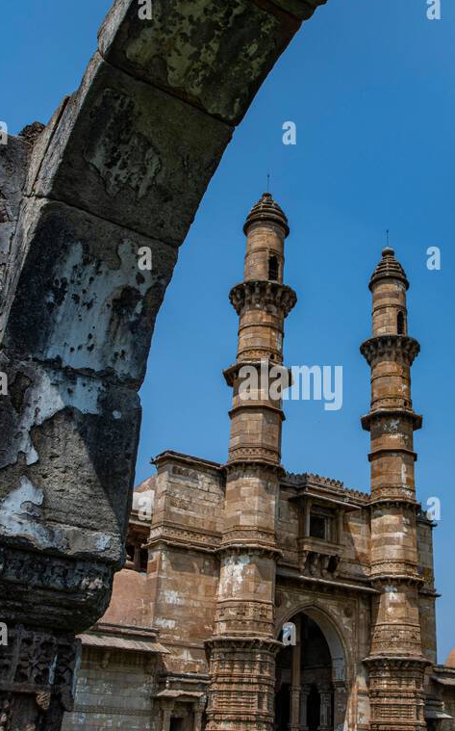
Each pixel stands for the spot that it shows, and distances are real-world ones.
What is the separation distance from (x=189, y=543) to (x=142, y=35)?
56.6 feet

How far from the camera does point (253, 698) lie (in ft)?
57.9

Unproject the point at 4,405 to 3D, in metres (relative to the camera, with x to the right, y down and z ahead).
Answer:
(-0.88, 0.16, 3.40)

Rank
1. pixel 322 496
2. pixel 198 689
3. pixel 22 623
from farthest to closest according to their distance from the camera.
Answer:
pixel 322 496, pixel 198 689, pixel 22 623

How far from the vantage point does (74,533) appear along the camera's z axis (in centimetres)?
337

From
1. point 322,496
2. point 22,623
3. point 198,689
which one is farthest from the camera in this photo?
point 322,496

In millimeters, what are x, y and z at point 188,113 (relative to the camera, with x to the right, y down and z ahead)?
(-165, -1085, 3759)

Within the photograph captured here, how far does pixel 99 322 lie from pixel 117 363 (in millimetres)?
192

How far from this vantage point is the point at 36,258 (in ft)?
11.7

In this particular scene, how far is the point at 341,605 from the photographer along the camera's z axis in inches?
861

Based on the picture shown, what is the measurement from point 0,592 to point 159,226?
169 centimetres

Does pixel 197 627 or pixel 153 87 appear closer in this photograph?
pixel 153 87

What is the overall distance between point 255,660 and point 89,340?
15.9m

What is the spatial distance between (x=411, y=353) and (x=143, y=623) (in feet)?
35.5

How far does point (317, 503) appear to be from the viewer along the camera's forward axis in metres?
22.6

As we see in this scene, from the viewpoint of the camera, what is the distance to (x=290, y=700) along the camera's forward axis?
22437 mm

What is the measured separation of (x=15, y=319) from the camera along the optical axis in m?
3.51

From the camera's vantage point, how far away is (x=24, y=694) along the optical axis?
3.21 metres

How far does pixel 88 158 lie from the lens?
3.68 meters

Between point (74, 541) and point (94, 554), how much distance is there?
0.10 metres

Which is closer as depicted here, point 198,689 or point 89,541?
point 89,541

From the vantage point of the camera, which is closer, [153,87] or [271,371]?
[153,87]

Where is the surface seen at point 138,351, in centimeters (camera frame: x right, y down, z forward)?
(-39, -6, 378)
